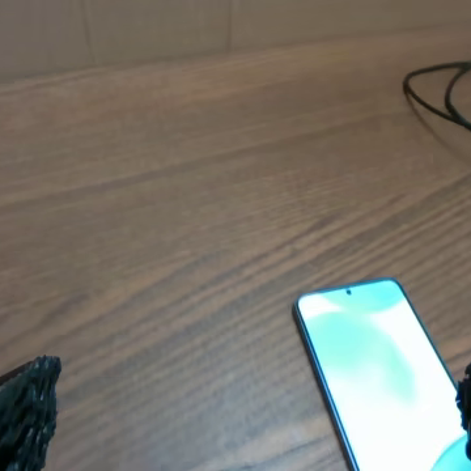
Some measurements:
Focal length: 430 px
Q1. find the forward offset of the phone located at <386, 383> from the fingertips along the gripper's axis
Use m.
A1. 0.107

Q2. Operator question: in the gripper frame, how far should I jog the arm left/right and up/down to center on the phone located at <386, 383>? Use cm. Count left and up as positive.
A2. -6.8, -10.7

